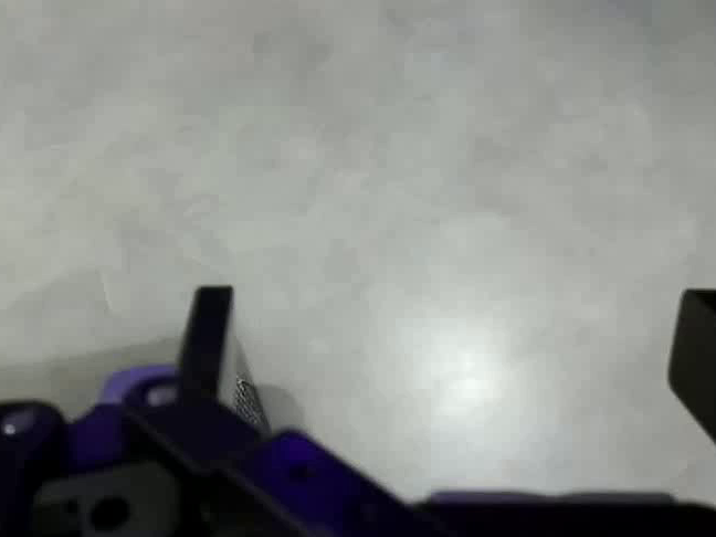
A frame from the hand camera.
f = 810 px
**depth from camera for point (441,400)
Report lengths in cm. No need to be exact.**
55 cm

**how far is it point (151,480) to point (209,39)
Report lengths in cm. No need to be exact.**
42 cm

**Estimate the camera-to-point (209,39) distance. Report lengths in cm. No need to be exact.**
49 cm

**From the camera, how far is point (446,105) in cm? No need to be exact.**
51 cm

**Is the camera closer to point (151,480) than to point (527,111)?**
yep

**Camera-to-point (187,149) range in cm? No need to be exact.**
51 cm

